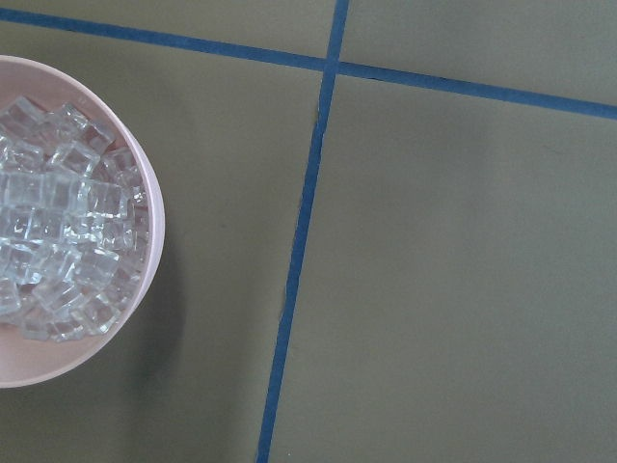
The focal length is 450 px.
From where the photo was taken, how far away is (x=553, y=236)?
351 mm

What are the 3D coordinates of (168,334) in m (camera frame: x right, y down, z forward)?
(-0.115, 0.085, 0.364)

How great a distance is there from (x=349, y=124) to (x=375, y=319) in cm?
15.7

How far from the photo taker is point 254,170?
35.8 centimetres

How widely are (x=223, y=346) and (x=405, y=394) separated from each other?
0.499 feet

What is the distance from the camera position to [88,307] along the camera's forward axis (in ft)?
1.016

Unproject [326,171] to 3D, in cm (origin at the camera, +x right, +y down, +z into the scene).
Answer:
(1.3, -4.7, 35.6)

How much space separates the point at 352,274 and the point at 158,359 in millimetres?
173

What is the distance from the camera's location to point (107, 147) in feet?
1.051

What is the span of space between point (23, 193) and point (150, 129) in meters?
0.104

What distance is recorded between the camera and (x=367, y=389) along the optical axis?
360mm

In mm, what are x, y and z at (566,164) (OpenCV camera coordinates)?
(201, -51, 349)

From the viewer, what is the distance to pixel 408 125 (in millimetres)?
352

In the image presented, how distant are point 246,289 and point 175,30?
0.707 ft

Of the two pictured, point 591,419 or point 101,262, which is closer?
point 101,262

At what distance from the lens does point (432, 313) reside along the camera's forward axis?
0.357 meters

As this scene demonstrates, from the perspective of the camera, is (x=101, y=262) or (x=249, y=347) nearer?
(x=101, y=262)

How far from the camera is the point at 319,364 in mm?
361

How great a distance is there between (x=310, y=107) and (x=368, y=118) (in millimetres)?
47

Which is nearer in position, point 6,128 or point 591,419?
point 6,128

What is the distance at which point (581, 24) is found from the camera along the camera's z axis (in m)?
0.345
